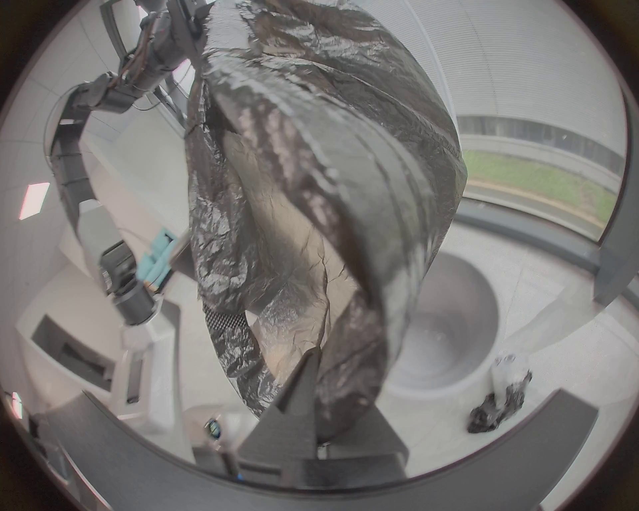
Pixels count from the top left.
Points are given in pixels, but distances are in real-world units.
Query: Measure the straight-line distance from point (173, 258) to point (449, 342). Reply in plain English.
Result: The actual distance between point (173, 258) and point (449, 342) is close to 69.4 cm.
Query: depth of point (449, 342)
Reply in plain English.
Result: From where the picture was taken, point (449, 342) is about 31.5 cm away.
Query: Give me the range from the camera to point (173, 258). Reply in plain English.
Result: The camera sees point (173, 258) at a depth of 35.4 cm.
